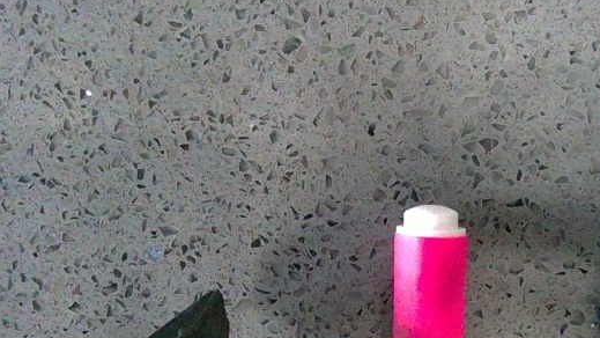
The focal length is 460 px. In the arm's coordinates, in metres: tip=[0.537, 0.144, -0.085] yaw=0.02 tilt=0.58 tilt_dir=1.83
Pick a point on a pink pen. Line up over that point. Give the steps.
Pink pen: at (429, 239)
Where the gripper would land: (405, 308)
Error right in the image ~ 0.004 m
Error up in the image ~ 0.016 m
Image right, in the arm's axes = (cos(yaw), sin(yaw)) = (cos(0.02), sin(0.02)) = (1.000, 0.020)
Image up, in the arm's axes = (-sin(yaw), cos(yaw)) = (-0.020, 1.000)
Move = error right * image right + error up * image up = 0.004 * (1.000, 0.020) + 0.016 * (-0.020, 1.000) = (0.004, 0.016) m
Target = tip + move = (0.537, 0.144) + (0.004, 0.016) = (0.541, 0.160) m
Length of the move = sqrt(0.004**2 + 0.016**2) = 0.016 m
Lined up to begin with (within 0.02 m)? 0.016 < 0.02, so yes
